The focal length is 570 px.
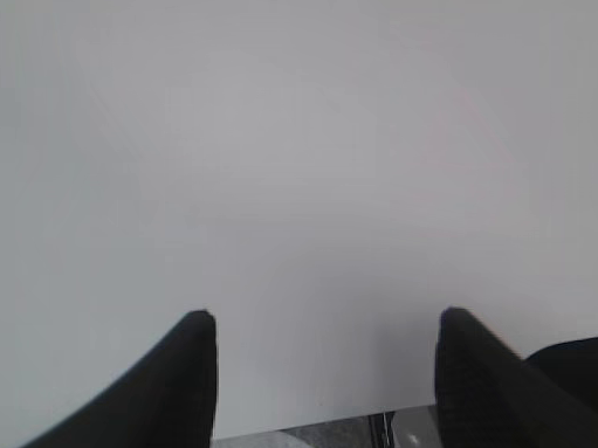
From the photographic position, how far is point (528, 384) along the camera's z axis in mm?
88

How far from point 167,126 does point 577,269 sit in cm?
26.7

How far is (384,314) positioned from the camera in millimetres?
360

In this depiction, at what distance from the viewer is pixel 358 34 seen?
351 millimetres

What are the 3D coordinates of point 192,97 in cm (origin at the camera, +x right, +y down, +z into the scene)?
(-6.7, -7.9, 36.1)

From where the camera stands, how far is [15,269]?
0.373 metres

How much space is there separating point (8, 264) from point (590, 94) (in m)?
0.375

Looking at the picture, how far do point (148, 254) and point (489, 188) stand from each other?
0.711 feet

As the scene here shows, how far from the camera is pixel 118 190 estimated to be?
36.7 cm

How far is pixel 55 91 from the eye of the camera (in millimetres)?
367

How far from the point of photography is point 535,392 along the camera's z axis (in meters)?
0.085

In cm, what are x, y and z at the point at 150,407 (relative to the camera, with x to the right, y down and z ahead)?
(-2.1, 2.6, 8.4)

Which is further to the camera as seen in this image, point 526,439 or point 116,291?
point 116,291

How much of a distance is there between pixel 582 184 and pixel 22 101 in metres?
0.351

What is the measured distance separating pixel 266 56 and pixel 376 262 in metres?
0.146

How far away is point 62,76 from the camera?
36.6 cm

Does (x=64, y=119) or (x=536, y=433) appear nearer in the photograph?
(x=536, y=433)

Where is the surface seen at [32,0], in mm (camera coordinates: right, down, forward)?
(-168, -141, 365)

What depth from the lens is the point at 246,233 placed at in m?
0.363
